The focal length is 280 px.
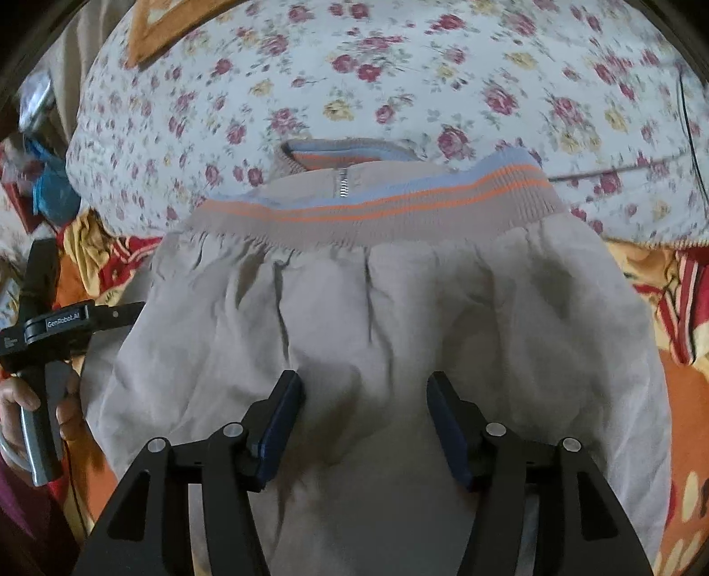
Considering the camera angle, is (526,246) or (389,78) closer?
(526,246)

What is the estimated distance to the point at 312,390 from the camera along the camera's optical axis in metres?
0.116

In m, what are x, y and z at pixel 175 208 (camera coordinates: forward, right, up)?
(0.317, -0.251, 0.115)

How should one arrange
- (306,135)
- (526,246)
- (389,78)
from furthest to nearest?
(306,135) → (389,78) → (526,246)

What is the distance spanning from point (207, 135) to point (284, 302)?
0.841ft

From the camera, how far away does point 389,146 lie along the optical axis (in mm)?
197

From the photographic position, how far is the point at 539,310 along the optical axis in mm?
102

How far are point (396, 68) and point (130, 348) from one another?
30.4cm

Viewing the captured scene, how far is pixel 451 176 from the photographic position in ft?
0.551

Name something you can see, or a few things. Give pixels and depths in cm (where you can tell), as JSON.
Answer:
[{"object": "bed", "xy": [401, 65]}, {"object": "ribbed orange-striped hem", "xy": [379, 213], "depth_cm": 18.4}]

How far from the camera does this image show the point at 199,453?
0.213ft

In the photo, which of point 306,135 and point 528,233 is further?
point 306,135

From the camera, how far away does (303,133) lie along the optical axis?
22.4 cm

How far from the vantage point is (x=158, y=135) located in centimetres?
28.6

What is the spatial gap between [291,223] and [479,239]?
0.450 feet

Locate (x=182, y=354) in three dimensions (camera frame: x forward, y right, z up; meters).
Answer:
(0.139, -0.103, -0.038)

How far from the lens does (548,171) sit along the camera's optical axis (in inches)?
6.71
